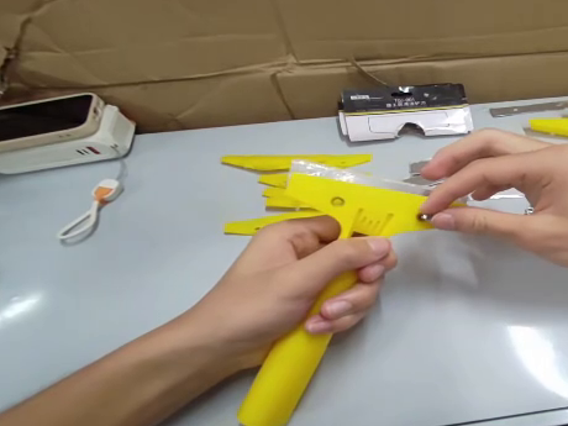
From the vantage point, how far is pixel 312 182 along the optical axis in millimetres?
223

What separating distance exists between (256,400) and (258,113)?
0.364 meters

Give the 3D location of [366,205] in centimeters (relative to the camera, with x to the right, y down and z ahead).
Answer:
(4.3, -0.6, 21.9)

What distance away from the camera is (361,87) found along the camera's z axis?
404mm

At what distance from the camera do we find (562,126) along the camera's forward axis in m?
0.317

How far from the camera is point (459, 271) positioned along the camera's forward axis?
0.856ft

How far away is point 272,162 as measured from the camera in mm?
407

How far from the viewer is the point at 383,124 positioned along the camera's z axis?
0.372 metres

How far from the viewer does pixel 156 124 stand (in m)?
0.504

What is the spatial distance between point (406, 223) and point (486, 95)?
28.5 cm

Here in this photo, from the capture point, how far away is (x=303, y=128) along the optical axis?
44.1 cm

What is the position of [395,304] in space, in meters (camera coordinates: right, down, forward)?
(0.071, 0.083, 0.259)

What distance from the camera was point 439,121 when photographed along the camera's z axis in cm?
35.6

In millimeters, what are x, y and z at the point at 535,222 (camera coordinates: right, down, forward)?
(118, 5, 167)
